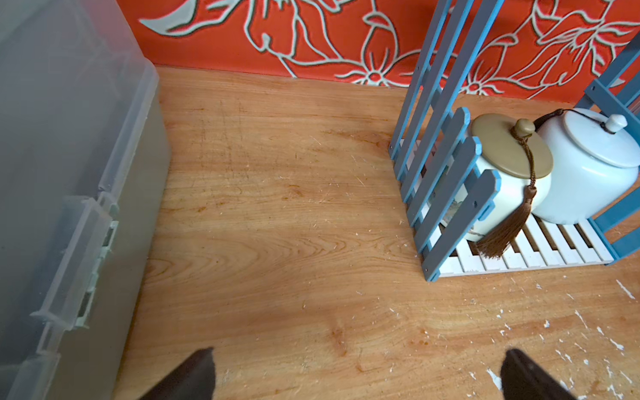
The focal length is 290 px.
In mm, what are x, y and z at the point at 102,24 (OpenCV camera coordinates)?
(-167, -128, 246)

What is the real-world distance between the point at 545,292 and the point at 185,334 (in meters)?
0.411

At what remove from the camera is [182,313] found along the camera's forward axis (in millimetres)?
292

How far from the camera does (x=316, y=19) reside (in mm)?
482

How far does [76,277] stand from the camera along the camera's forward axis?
0.605 feet

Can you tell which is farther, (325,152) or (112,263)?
(325,152)

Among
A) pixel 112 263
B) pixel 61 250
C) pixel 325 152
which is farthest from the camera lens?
pixel 325 152

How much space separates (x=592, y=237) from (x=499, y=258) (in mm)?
180

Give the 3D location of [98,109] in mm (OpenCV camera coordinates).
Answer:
(-167, -65, 243)

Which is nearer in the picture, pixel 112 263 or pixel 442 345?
pixel 112 263

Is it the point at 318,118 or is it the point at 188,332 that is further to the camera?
the point at 318,118

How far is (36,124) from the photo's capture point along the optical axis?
0.634 feet

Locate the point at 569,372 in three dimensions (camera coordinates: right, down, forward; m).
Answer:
(0.271, 0.176, 0.282)

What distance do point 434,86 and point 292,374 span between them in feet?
1.003

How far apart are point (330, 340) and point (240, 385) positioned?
8.6 centimetres

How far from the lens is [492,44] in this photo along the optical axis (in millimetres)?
533

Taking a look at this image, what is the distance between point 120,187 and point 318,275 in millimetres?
193

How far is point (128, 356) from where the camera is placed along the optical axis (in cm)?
27.0

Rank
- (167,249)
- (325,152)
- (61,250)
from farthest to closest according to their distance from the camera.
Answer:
1. (325,152)
2. (167,249)
3. (61,250)

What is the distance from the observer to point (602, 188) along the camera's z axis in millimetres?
306

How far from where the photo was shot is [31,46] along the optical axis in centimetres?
19.1

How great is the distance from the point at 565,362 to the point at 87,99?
0.501m

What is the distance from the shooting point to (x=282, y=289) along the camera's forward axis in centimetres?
31.3
